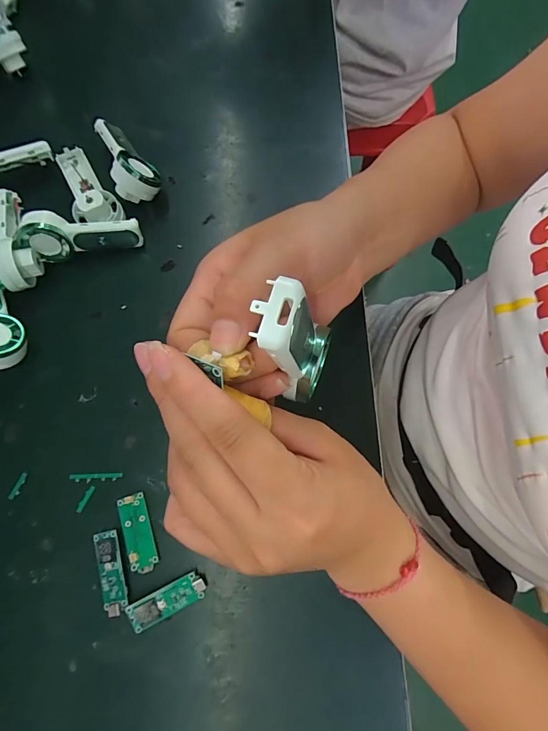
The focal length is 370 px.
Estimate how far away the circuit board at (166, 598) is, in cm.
24.5
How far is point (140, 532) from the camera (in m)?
0.26
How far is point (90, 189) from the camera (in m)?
0.31
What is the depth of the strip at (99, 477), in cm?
26.9
